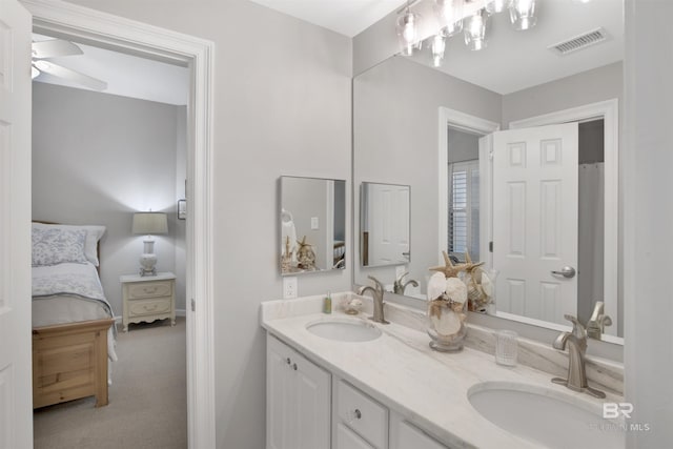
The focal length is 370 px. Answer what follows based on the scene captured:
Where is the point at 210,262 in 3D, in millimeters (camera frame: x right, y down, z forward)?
(-595, 179, 1737)

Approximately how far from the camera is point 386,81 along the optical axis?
78.8 inches

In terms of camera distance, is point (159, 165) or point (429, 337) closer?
point (429, 337)

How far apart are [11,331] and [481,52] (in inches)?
82.1

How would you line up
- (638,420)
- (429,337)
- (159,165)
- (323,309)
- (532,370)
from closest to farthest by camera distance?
(638,420)
(532,370)
(429,337)
(323,309)
(159,165)

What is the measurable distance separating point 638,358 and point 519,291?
4.09 ft

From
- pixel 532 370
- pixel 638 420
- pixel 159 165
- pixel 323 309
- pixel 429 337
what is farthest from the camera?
pixel 159 165

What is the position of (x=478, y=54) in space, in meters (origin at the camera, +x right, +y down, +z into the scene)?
(0.61, -0.73, 1.56)

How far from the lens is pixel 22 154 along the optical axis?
4.38 feet

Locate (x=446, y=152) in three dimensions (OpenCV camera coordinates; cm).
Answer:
(50, -33, 167)

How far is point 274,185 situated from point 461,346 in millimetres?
1170

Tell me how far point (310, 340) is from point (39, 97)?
4598 mm

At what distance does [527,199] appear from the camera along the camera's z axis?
136 centimetres

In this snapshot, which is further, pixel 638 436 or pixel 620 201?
pixel 620 201

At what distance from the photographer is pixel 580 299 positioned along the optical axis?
1.23m

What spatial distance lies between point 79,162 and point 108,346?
2693mm

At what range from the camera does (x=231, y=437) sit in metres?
1.82

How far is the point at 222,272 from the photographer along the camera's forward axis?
5.83ft

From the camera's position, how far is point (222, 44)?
1.78m

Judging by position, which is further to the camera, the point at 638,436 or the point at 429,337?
the point at 429,337

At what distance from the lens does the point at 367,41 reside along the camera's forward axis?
2111 millimetres

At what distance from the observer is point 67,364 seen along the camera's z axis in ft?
8.45

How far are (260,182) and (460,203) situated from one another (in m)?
0.98
